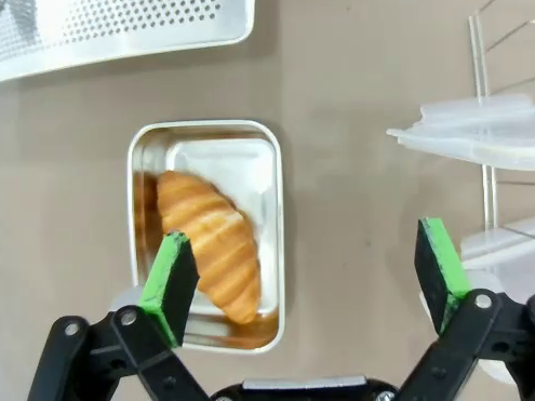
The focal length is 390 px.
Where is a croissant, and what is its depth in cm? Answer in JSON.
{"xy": [213, 239], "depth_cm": 30.3}
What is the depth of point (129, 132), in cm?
35.4
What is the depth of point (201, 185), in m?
0.328
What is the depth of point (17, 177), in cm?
36.5
